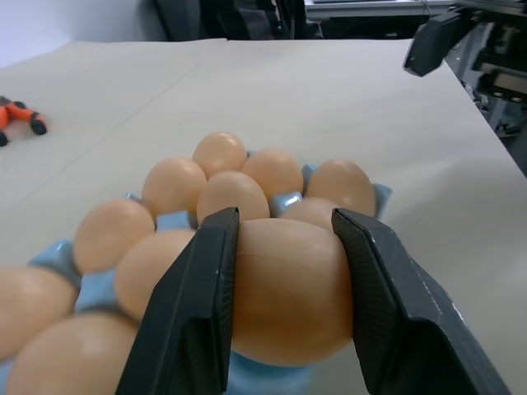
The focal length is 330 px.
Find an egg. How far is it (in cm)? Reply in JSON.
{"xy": [118, 222], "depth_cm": 16.2}
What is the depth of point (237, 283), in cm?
8.3
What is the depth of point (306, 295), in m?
0.08
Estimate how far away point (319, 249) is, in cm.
8.5
